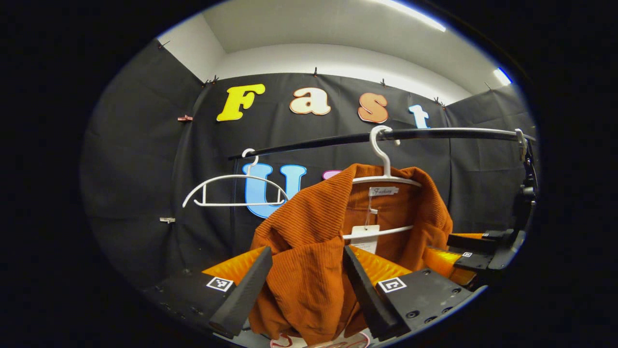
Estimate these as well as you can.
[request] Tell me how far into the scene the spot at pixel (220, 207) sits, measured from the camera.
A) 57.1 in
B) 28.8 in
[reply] B
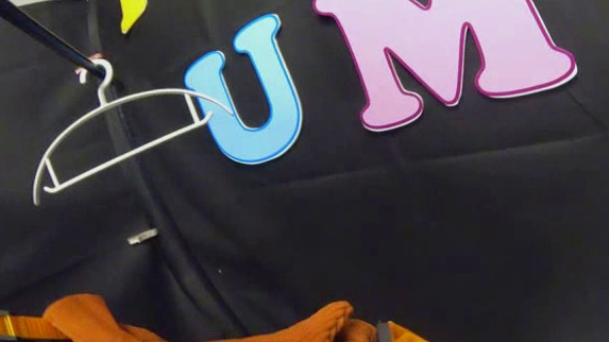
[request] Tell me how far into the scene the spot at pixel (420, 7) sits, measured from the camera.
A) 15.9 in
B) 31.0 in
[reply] A
